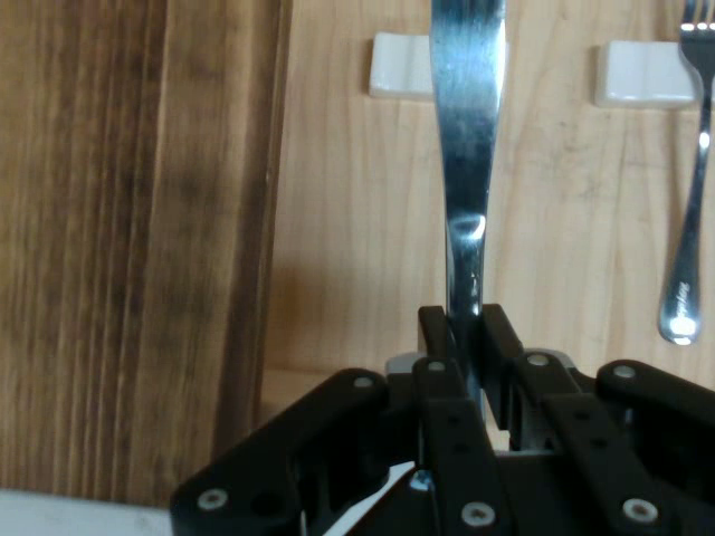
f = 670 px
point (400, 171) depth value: 38 centimetres
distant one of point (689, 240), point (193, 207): point (689, 240)
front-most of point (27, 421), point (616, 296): point (27, 421)
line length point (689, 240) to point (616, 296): 5 centimetres
